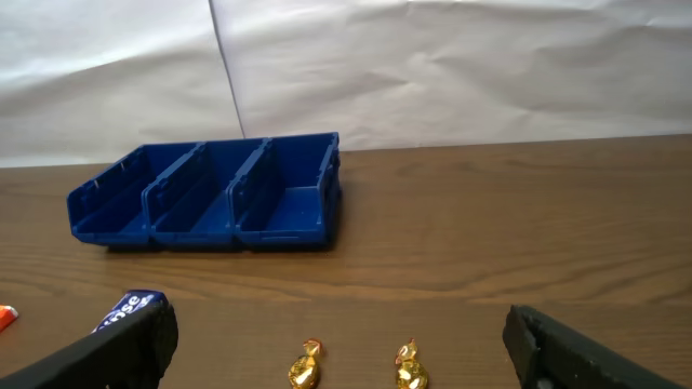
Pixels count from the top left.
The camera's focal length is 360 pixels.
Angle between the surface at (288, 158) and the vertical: 2°
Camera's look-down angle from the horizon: 30°
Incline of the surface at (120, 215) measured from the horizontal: 84°
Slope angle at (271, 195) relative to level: 86°
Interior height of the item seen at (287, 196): 7.8 centimetres
